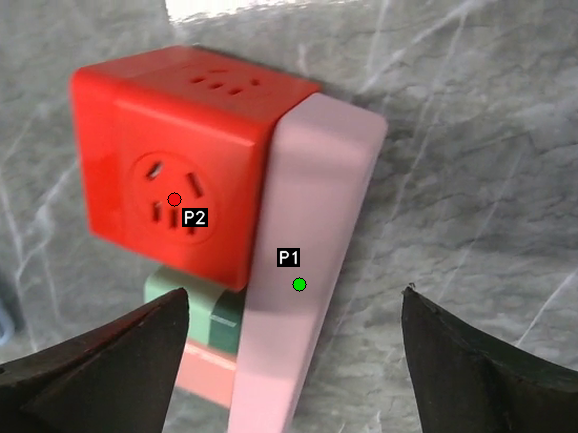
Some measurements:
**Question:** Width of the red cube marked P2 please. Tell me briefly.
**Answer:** Roughly 0.060 meters.

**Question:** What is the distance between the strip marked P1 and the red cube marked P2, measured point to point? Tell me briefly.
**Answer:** The distance is about 0.049 meters.

